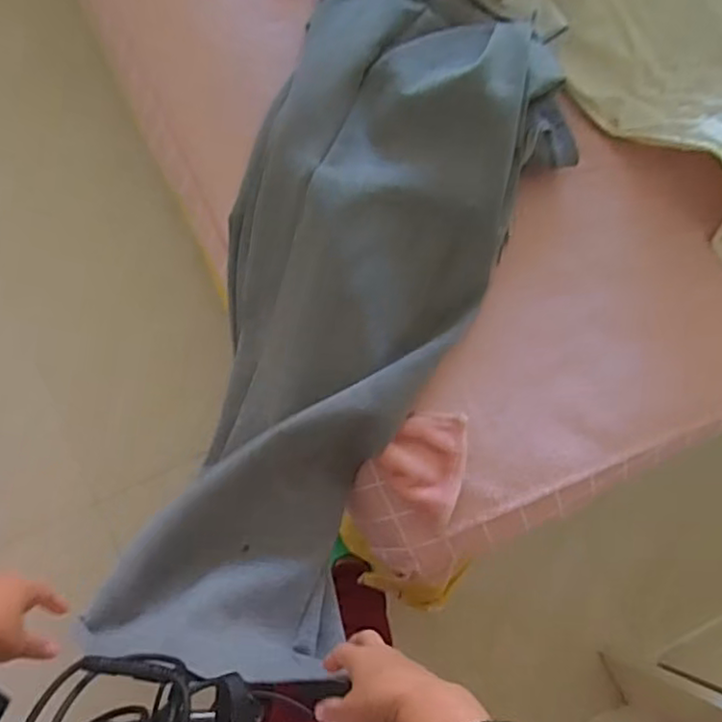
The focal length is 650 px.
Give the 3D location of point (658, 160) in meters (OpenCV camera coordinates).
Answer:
(0.341, -0.229, 0.792)

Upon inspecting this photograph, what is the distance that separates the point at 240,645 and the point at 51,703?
0.965 ft

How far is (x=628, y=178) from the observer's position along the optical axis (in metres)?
0.78

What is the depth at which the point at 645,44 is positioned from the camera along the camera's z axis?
0.79 m

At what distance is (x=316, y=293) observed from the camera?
69.0 centimetres

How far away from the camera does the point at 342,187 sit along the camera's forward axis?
2.207 ft

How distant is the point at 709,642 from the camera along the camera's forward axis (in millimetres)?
1162

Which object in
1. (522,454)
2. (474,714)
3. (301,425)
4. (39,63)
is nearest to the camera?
(474,714)

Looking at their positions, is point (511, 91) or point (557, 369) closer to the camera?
point (511, 91)

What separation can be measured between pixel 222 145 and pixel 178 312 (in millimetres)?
435

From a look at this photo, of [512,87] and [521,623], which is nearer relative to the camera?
[512,87]

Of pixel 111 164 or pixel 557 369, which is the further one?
pixel 111 164

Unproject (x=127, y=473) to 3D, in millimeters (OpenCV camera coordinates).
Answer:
(-416, 200, 1129)

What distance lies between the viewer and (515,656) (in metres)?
1.16

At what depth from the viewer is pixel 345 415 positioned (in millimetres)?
658

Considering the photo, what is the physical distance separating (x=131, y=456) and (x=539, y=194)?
31.33 inches

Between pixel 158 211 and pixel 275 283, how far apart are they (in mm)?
559

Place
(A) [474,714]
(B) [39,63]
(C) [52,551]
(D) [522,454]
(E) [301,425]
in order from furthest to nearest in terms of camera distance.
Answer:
(B) [39,63] → (C) [52,551] → (D) [522,454] → (E) [301,425] → (A) [474,714]

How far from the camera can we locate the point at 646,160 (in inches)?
31.08

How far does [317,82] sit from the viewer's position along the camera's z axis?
69.9 cm

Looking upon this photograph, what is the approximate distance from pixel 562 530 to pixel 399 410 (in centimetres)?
65.3

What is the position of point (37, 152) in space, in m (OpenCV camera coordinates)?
(-0.588, -0.376, 1.185)

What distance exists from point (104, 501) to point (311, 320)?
2.125ft
